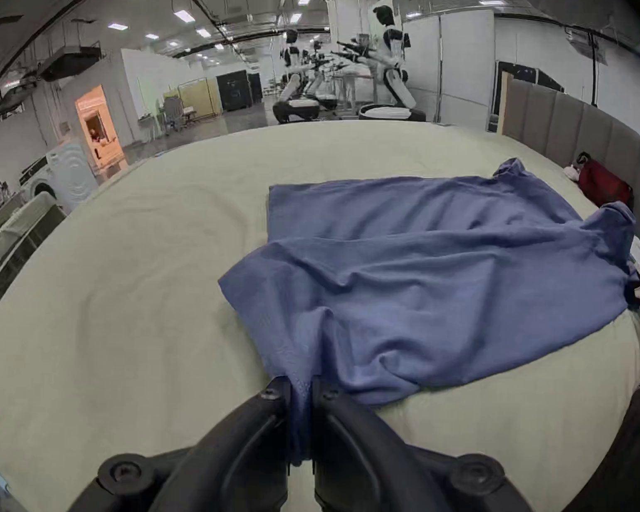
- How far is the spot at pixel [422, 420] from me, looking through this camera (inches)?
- approx. 4.8in
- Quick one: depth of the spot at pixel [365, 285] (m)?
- approx. 0.178m
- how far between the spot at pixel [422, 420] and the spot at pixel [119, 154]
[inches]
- approx. 309.3in
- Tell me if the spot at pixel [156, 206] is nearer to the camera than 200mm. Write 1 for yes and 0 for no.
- 0
